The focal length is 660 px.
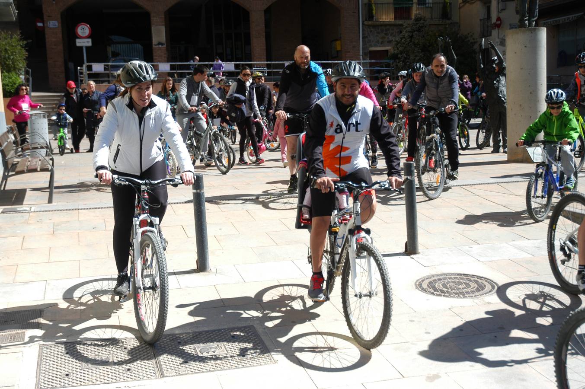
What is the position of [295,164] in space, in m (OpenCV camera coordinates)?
(0.05, -0.44, 9.93)

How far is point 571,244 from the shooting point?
5117 mm

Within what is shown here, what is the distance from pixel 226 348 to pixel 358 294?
974 mm

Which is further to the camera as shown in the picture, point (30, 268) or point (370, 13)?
point (370, 13)

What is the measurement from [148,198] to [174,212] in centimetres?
393

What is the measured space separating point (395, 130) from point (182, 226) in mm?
8260

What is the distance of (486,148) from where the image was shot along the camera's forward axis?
1633cm

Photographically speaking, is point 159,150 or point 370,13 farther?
point 370,13

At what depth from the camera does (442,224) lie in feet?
26.3

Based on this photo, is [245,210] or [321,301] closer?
[321,301]

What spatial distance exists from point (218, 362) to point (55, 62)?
102ft

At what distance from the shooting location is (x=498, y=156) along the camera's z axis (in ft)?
46.5

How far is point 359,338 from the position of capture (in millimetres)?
4453

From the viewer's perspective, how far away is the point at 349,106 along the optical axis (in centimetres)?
482

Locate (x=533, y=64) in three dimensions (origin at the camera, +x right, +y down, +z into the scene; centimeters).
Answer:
(450, -243, 1241)

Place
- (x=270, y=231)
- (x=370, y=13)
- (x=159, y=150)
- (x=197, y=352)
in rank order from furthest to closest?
(x=370, y=13)
(x=270, y=231)
(x=159, y=150)
(x=197, y=352)

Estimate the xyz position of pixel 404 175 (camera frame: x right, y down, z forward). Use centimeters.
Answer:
(113, -19, 670)

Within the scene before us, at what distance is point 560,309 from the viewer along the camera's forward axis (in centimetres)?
508

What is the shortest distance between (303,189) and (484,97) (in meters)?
16.2

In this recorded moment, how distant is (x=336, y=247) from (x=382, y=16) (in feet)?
111

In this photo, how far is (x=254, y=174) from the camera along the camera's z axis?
12.4 m

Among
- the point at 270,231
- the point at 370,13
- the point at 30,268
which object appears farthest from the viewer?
the point at 370,13

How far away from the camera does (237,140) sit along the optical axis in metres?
21.3
